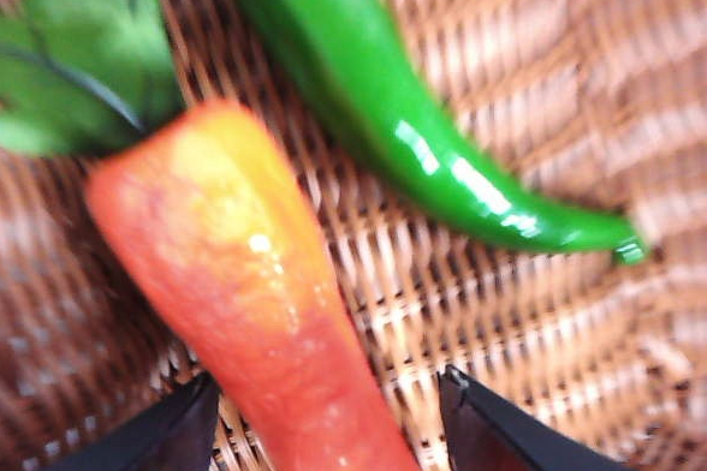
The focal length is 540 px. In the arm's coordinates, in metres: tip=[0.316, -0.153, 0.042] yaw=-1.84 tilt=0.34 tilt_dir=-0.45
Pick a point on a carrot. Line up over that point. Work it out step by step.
Carrot: at (263, 334)
Spot straight below the gripper: (326, 367)
Error right in the picture ≈ -0.014 m
Error up in the picture ≈ 0.015 m
Picture right, in the arm's axes = (cos(yaw), sin(yaw)) = (cos(-1.84), sin(-1.84)) = (-0.266, -0.964)
Picture up, in the arm's axes = (-sin(yaw), cos(yaw)) = (0.964, -0.266)
Move = error right × picture right + error up × picture up = -0.014 × (-0.266, -0.964) + 0.015 × (0.964, -0.266) = (0.018, 0.010) m
New position = tip + move = (0.316, -0.153) + (0.018, 0.010) = (0.334, -0.143) m
Distance to move = √(0.018² + 0.010²) = 0.021 m
Lined up to begin with (within 0.02 m)? 0.021 ≥ 0.02, so no
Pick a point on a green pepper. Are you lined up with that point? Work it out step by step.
Green pepper: at (419, 143)
Spot straight below the gripper: (326, 367)
Error right in the picture ≈ 0.020 m
Error up in the picture ≈ 0.058 m
Picture right, in the arm's axes = (cos(yaw), sin(yaw)) = (cos(-1.84), sin(-1.84)) = (-0.266, -0.964)
Picture up, in the arm's axes = (-sin(yaw), cos(yaw)) = (0.964, -0.266)
Move = error right × picture right + error up × picture up = 0.020 × (-0.266, -0.964) + 0.058 × (0.964, -0.266) = (0.051, -0.035) m
New position = tip + move = (0.316, -0.153) + (0.051, -0.035) = (0.367, -0.188) m
Distance to move = √(0.051² + (-0.035)²) = 0.062 m
Lined up (within 0.02 m)? 0.062 ≥ 0.02, so no
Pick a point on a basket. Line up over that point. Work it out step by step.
Basket: at (515, 311)
Spot straight below the gripper: (326, 367)
Error right in the picture ≈ 0.055 m
Error up in the picture ≈ 0.015 m
Picture right, in the arm's axes = (cos(yaw), sin(yaw)) = (cos(-1.84), sin(-1.84)) = (-0.266, -0.964)
Picture up, in the arm's axes = (-sin(yaw), cos(yaw)) = (0.964, -0.266)
Move = error right × picture right + error up × picture up = 0.055 × (-0.266, -0.964) + 0.015 × (0.964, -0.266) = (0.000, -0.057) m
New position = tip + move = (0.316, -0.153) + (0.000, -0.057) = (0.316, -0.210) m
Distance to move = √(0.000² + (-0.057)²) = 0.057 m
Lined up to begin with (within 0.02 m)? 0.057 ≥ 0.02, so no
